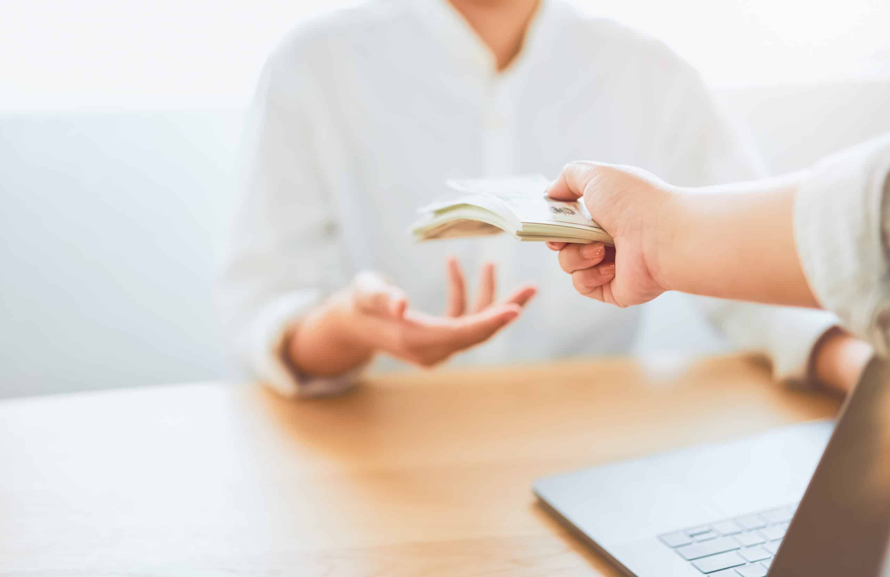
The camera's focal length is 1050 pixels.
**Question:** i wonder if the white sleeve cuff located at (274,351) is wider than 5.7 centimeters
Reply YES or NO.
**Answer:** YES

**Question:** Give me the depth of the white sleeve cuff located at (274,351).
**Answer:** 102.4 centimeters

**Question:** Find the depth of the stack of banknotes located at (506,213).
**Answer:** 68.0 centimeters

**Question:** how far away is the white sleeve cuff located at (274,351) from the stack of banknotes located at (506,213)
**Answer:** 41.5 centimeters

